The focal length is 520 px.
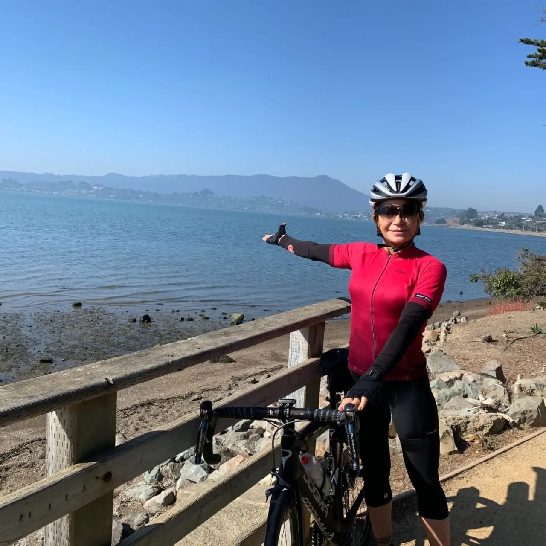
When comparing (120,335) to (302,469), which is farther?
(120,335)

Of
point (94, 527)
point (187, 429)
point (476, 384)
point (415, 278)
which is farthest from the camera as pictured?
point (476, 384)

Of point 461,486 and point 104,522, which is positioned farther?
point 461,486

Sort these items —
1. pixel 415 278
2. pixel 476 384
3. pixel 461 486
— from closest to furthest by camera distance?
1. pixel 415 278
2. pixel 461 486
3. pixel 476 384

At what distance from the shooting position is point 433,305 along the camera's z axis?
268cm

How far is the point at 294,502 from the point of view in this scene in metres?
2.45

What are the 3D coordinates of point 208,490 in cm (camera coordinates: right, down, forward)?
(-31, 104, 252)

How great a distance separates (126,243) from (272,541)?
52672mm

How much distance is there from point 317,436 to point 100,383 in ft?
6.06

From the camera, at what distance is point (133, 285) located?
27.6 metres

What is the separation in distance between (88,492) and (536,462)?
430 cm

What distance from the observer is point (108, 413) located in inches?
79.1

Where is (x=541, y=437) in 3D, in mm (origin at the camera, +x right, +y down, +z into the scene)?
(2732, 1673, 5328)

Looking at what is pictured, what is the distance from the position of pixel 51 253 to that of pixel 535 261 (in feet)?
107

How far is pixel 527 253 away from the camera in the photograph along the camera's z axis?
2105 cm

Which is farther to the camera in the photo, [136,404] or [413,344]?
[136,404]

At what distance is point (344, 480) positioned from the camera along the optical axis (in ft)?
10.9

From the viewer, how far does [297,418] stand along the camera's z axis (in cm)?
229

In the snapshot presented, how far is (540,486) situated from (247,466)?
2.93m

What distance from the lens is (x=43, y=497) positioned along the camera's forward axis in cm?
174

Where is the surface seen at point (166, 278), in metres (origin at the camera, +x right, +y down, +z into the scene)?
(-6.29, 0.34, 30.94)

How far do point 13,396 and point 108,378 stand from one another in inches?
13.2

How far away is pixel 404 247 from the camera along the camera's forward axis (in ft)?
9.66
